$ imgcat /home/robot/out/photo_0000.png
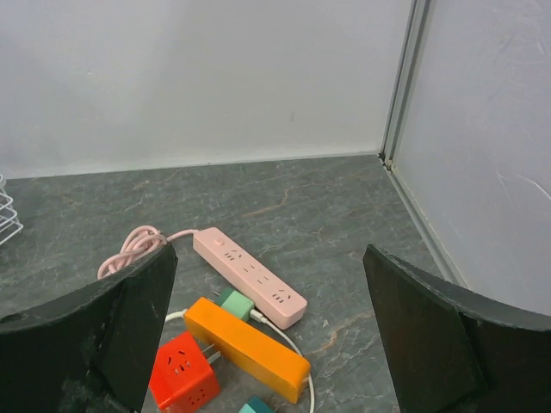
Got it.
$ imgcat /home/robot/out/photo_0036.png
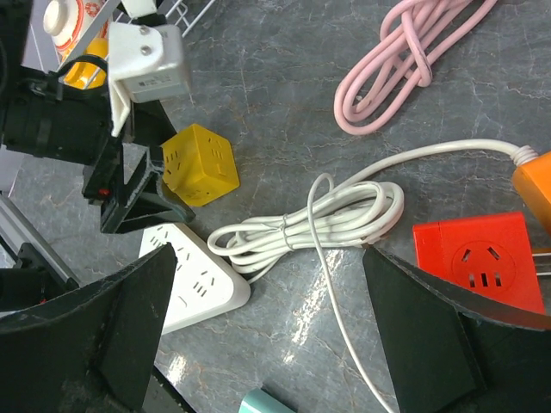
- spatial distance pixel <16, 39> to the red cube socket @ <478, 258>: 28.7cm
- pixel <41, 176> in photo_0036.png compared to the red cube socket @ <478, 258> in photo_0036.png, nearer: the red cube socket @ <478, 258> in photo_0036.png
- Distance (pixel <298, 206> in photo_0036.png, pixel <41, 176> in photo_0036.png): 51.6cm
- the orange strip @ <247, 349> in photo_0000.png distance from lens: 36.4cm
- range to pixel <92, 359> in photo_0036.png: 8.3cm
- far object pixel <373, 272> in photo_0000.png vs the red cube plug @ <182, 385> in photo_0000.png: the red cube plug @ <182, 385> in photo_0000.png
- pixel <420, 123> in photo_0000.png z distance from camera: 62.0cm
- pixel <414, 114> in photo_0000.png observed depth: 63.9cm
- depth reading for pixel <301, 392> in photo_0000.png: 37.5cm
